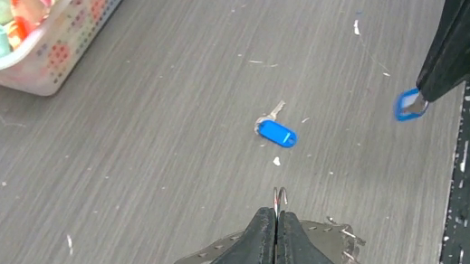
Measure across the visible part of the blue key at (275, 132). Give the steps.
Physical size ≈ 4.9 cm
Opposite edges: (259, 124), (295, 142)
Size in the image = √((295 - 259)² + (142 - 124)²) = 40 px
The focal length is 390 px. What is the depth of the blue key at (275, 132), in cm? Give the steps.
Depth = focal length · physical size / size in the image = 390 · 4.9 / 40 = 47.8 cm
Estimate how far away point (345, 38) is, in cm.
53.1
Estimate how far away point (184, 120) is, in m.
0.484
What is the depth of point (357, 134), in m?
0.461
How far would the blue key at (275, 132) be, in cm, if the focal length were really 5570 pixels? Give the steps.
Depth = focal length · physical size / size in the image = 5570 · 4.9 / 40 = 682.3 cm
